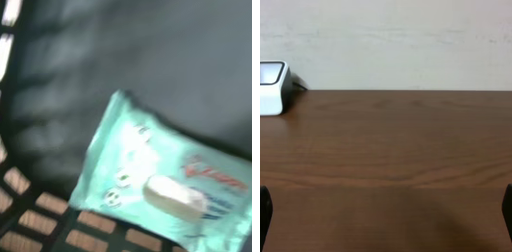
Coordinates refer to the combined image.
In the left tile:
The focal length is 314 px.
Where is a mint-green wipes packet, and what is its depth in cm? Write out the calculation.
Location: (175, 190)
Endpoints: (89, 145), (251, 229)
Apparent size = √((251 − 89)² + (229 − 145)²) = 182 px
Real size ≈ 12.7 cm
Distance = focal length × real size / apparent size = 314 × 12.7 / 182 = 21.9 cm
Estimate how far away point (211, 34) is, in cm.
19.5
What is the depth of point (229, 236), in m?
0.22
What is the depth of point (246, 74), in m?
0.20
